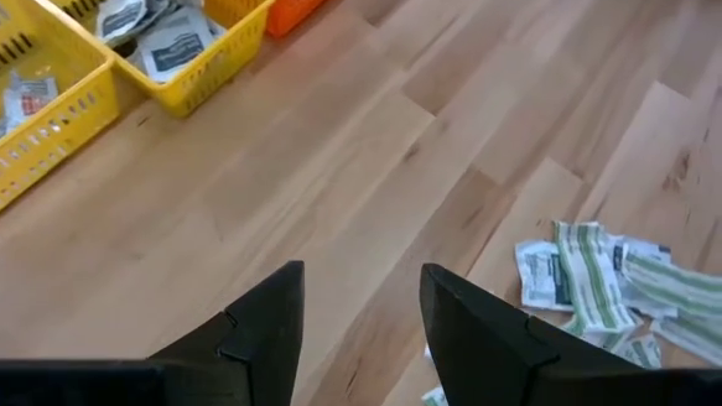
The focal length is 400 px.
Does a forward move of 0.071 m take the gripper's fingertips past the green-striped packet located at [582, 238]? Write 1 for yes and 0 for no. 0
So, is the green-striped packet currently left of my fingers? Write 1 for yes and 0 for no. 0
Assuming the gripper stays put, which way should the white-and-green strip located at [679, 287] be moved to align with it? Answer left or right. left
